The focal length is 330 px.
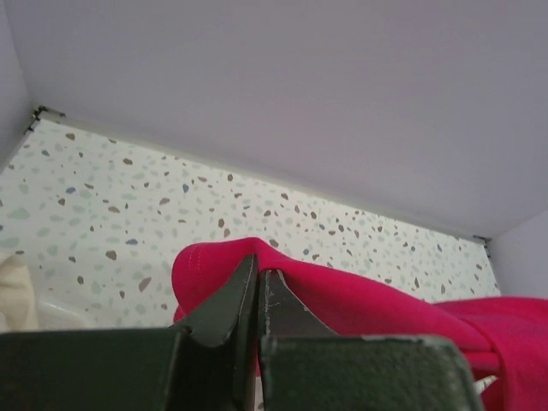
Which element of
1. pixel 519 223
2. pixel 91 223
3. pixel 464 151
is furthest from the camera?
pixel 519 223

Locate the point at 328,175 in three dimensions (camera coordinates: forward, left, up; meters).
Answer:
(0.775, -0.113, 0.077)

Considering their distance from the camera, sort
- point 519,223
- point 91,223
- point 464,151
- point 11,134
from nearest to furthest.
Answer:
point 91,223 → point 11,134 → point 464,151 → point 519,223

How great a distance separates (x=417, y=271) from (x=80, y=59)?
809 mm

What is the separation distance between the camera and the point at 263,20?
50.7 cm

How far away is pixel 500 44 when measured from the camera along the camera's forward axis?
0.512 m

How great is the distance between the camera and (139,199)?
0.621 meters

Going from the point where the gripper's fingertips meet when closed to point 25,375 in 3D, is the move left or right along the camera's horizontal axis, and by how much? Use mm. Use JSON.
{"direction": "left", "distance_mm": 16}

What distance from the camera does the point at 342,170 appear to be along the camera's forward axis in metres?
0.759

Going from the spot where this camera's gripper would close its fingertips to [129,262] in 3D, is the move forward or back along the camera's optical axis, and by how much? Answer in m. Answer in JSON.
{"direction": "forward", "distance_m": 0.405}

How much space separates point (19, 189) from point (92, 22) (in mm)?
299

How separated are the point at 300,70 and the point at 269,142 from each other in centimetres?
17.7

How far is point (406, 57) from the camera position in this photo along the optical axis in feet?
1.771

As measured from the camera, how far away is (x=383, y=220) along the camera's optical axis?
0.826 meters

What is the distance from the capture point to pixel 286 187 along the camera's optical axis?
771mm

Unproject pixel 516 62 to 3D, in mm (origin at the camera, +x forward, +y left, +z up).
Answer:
(534, -384, 237)

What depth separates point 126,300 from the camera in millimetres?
519

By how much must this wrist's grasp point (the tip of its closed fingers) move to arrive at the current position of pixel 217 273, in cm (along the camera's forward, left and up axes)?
(0.7, 2.1, -0.6)

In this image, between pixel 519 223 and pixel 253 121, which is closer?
pixel 253 121

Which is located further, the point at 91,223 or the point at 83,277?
the point at 91,223

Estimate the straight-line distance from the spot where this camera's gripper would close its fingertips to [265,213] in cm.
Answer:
56.0

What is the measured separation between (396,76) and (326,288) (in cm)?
53.5

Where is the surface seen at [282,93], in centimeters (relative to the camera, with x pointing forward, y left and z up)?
(60.9, -0.6, 20.9)

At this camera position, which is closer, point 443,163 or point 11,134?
point 11,134

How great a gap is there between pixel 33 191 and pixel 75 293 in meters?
0.200

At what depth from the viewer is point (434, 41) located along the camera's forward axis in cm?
51.5

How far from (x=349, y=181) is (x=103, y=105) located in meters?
0.549
